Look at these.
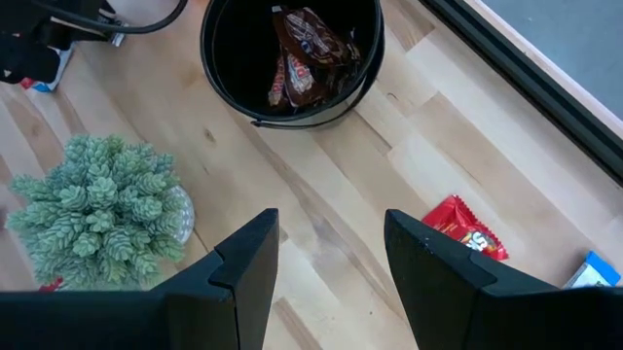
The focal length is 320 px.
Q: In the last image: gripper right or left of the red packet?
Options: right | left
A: left
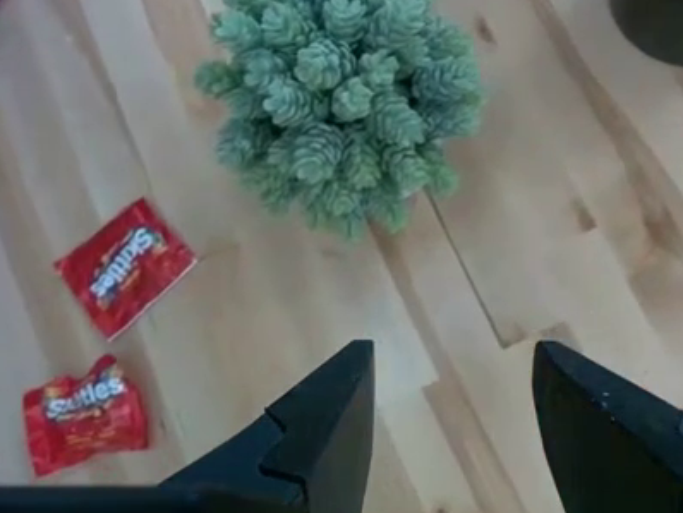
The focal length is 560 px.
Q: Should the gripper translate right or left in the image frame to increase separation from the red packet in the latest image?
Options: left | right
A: right
